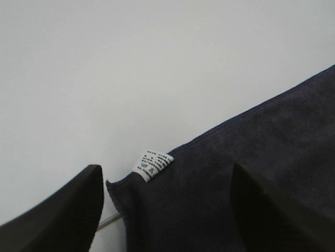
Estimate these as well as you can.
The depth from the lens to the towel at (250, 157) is 21.1 cm.
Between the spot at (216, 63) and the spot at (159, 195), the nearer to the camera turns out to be the spot at (159, 195).
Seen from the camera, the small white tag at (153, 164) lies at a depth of 21.5 cm.
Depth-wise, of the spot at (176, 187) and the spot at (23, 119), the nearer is the spot at (176, 187).
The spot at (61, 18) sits 40.2 cm from the camera.
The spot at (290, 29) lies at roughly 30.4 cm from the camera.
